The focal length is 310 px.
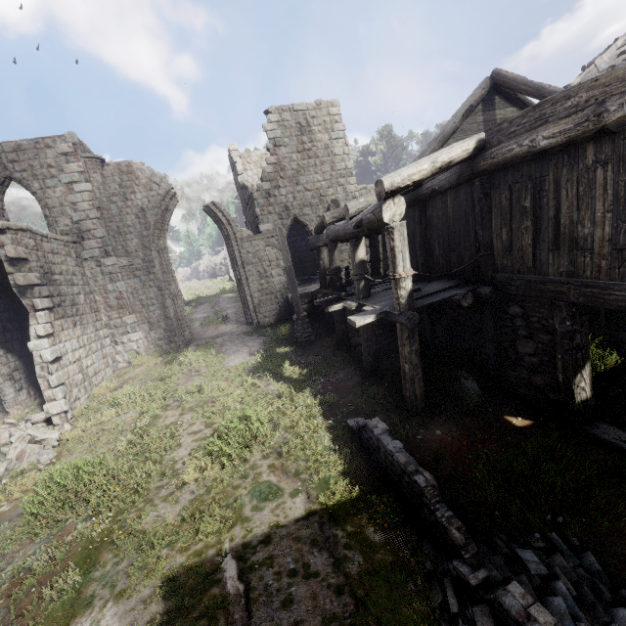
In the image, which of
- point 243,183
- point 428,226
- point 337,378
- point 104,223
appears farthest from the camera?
point 243,183

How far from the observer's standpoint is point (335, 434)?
6.86 m

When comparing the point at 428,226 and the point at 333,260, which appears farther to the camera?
the point at 333,260

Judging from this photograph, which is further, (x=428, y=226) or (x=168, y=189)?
(x=168, y=189)

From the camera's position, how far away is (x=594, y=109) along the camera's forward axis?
4.41 m

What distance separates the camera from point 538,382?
6.18 metres

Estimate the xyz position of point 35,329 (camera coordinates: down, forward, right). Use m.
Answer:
(0.51, 9.91, -8.78)

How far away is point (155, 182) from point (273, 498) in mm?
15406

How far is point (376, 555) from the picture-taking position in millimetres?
4172

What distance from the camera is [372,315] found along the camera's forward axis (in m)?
6.96

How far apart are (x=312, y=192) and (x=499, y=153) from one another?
41.4ft

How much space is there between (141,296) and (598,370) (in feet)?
56.3

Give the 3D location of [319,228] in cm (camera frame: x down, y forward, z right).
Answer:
(-327, 1211, 25)

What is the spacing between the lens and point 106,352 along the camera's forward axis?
14180mm

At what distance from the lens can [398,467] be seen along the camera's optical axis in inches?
189

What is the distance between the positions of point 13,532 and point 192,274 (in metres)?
70.0

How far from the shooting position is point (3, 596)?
4801 mm

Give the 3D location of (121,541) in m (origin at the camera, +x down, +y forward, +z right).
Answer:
(3.81, 5.22, -3.19)

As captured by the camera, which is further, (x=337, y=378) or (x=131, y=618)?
(x=337, y=378)

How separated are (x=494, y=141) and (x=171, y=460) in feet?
30.9

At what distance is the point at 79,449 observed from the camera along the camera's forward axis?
8367 millimetres

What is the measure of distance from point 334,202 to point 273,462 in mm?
7942

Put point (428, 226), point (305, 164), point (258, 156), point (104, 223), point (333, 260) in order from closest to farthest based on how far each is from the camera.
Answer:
point (428, 226) < point (333, 260) < point (104, 223) < point (305, 164) < point (258, 156)
